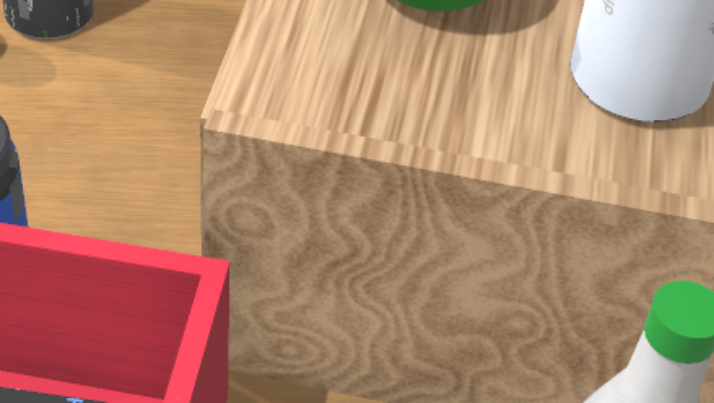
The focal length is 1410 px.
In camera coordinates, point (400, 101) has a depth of 71.0 cm.
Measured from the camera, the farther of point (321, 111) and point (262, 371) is point (262, 371).
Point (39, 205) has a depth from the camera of 90.3 cm.
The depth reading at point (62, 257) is 72.7 cm.
